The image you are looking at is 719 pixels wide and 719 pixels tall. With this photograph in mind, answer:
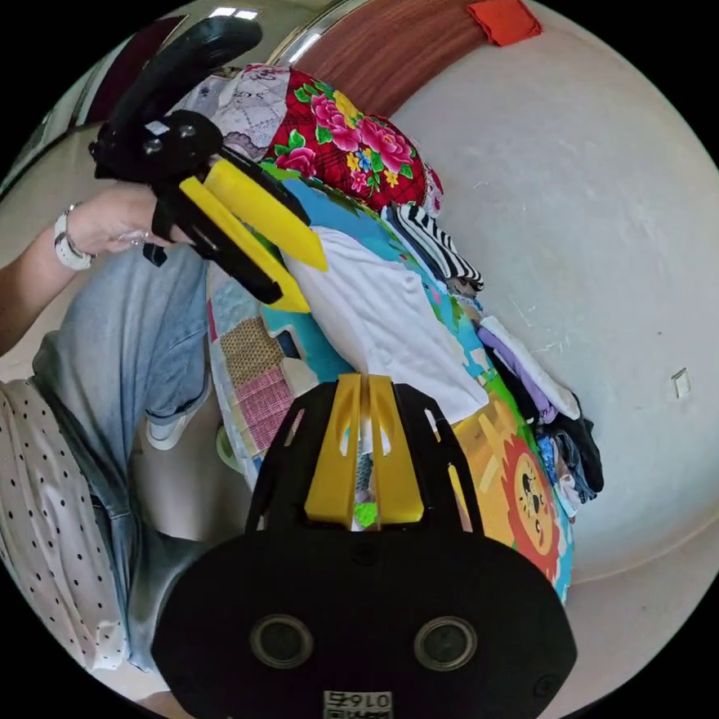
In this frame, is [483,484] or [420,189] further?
[420,189]

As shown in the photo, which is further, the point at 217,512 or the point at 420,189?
the point at 420,189

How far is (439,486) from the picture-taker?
2.42 inches

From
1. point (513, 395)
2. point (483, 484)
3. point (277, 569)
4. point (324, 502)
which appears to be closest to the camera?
point (277, 569)

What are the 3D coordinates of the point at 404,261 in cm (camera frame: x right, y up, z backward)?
(15.0, 33.8, -74.5)

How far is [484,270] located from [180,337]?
1330 mm

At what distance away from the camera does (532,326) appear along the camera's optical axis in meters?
0.975

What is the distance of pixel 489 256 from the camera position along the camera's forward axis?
1062 mm

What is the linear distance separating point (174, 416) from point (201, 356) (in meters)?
0.205

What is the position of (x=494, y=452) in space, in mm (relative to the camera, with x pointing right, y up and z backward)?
(298, -199, -428)

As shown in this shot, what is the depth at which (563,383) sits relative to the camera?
0.887 metres

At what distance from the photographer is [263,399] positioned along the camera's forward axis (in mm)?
256

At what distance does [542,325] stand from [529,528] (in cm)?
96.5

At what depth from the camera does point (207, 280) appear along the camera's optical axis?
1.158 ft

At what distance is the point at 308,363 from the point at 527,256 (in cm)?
125.1

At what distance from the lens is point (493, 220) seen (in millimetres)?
1003

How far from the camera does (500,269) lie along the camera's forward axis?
1.039 meters

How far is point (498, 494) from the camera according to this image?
352 mm

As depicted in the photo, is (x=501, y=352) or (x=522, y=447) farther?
(x=501, y=352)

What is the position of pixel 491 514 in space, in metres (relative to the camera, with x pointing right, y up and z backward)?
(0.235, -0.270, -0.309)

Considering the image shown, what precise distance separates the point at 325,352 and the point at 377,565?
10.22 inches

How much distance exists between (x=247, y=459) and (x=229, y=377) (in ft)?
0.353

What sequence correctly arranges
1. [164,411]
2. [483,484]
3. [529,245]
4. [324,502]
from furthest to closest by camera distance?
[529,245] → [164,411] → [483,484] → [324,502]
